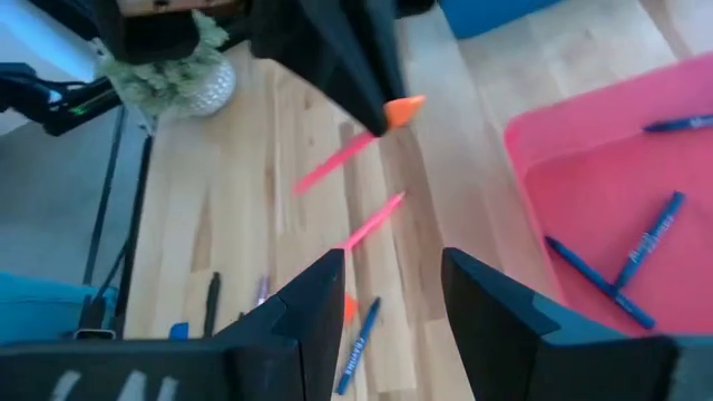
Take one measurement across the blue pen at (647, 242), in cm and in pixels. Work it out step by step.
Actual size ≈ 8.6 cm
Edges: (615, 286), (684, 195)
Apparent size = √((684 − 615)² + (286 − 195)²) = 114 px
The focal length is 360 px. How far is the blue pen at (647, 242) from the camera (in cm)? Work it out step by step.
Distance from the camera = focal length × actual size ÷ apparent size = 360 × 8.6 ÷ 114 = 27.2 cm
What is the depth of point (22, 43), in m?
2.44
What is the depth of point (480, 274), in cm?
8.6
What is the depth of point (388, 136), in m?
0.40
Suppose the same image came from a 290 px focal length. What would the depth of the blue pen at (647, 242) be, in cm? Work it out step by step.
Distance from the camera = focal length × actual size ÷ apparent size = 290 × 8.6 ÷ 114 = 21.9 cm
